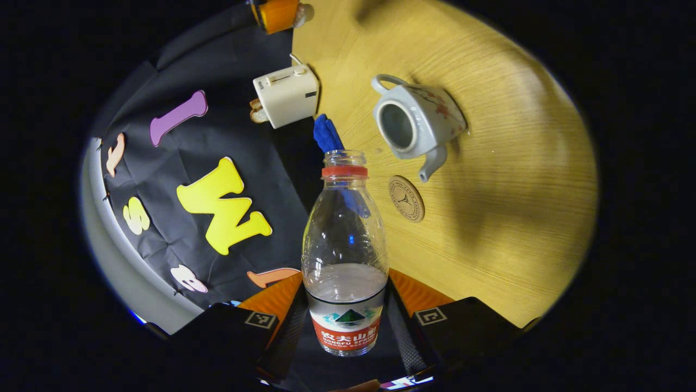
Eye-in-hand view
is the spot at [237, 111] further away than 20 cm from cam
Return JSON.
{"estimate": true}

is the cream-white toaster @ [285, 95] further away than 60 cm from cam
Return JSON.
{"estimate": false}

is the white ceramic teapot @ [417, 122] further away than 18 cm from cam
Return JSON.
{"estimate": false}

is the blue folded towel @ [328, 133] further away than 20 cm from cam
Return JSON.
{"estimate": true}

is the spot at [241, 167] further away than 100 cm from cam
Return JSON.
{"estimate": false}

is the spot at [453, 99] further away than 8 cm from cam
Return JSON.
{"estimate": true}

